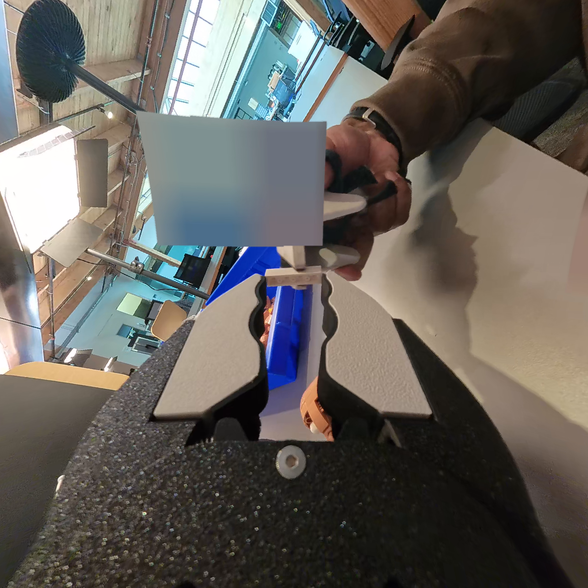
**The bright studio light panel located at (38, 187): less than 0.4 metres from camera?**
no

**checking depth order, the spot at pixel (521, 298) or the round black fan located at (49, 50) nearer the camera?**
the spot at pixel (521, 298)

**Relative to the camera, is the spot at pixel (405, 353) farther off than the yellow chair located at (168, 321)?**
no

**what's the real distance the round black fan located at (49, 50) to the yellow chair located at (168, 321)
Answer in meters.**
~1.580 metres

